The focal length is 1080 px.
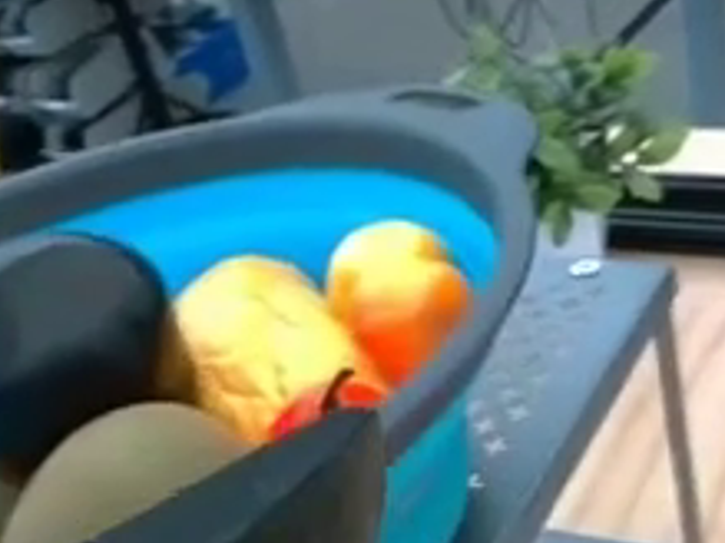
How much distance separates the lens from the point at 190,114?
329.2 cm

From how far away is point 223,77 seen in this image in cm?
347.8

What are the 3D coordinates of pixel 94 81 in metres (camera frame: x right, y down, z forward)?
(-0.689, -0.508, 3.105)

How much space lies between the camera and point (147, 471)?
22.2cm

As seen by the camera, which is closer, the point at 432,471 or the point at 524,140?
the point at 432,471

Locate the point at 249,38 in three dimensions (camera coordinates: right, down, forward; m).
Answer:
(-0.279, -0.617, 2.983)

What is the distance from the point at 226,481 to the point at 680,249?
0.603 metres

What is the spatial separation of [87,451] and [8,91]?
3048mm

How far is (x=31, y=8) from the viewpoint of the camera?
2.971 m

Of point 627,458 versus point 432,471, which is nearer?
point 432,471

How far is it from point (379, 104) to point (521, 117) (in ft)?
0.161

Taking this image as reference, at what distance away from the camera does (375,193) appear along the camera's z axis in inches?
12.37

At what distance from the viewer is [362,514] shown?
0.103 m

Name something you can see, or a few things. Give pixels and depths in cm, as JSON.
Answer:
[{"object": "black round fruit", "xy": [44, 336], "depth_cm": 24.6}]

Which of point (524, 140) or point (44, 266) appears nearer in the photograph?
point (44, 266)

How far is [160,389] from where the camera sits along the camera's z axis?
0.251 m

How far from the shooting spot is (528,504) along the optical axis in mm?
283

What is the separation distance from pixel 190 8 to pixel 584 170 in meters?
2.990
